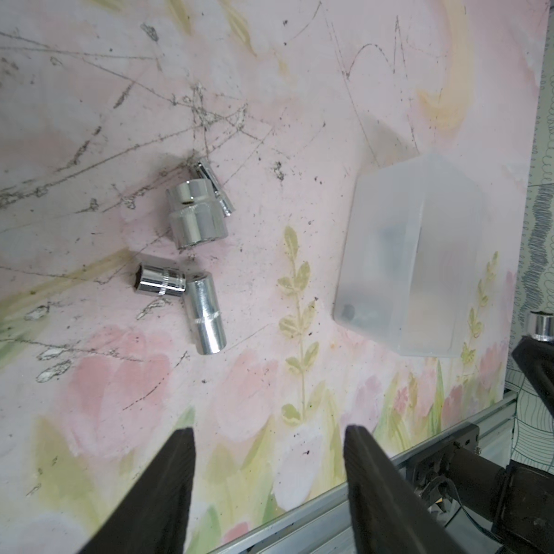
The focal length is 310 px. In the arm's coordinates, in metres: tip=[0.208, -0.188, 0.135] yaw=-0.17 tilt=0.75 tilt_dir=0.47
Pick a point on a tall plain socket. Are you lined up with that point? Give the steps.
Tall plain socket: pixel (199, 297)
Where the gripper would land if it went straight down: (152, 350)
Error right in the picture ≈ 0.022 m
Error up in the picture ≈ 0.031 m
Picture right, in the arm's axes = (cos(yaw), sin(yaw)) = (cos(-0.17), sin(-0.17)) = (0.986, -0.169)
Picture up, in the arm's axes = (-sin(yaw), cos(yaw)) = (0.169, 0.986)
Move = error right × picture right + error up × picture up = 0.022 × (0.986, -0.169) + 0.031 × (0.169, 0.986) = (0.027, 0.027) m
New position = tip + move = (0.208, -0.188) + (0.027, 0.027) = (0.235, -0.161) m
Length of the move = √(0.027² + 0.027²) = 0.038 m
Lined up (within 0.02 m)? 0.038 ≥ 0.02, so no
